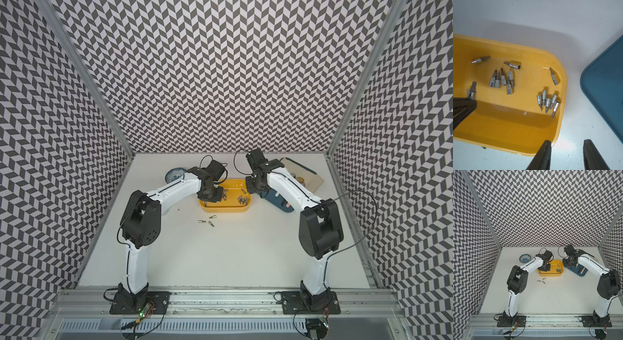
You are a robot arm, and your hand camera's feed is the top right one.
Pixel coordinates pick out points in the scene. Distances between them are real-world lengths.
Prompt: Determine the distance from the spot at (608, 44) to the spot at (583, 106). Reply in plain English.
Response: Just about 5.4 in.

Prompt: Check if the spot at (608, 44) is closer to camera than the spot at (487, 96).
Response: yes

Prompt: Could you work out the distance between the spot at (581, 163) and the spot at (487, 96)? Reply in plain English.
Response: Just about 10.4 in.

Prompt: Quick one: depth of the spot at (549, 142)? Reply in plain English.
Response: The spot at (549, 142) sits about 3.3 in away.

